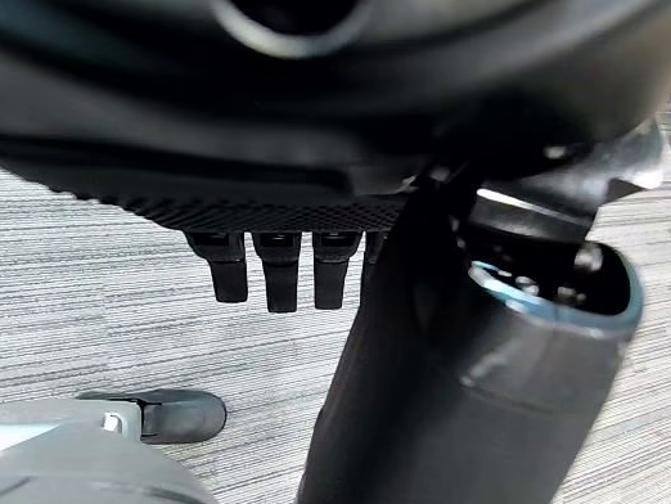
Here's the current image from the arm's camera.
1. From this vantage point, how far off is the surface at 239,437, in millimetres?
roughly 563 millimetres
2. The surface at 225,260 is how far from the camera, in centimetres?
roughly 14.0 centimetres
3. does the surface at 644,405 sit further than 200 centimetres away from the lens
no
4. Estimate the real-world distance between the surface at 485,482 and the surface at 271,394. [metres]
roughly 0.558 metres
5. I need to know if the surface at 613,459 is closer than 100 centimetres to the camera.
yes
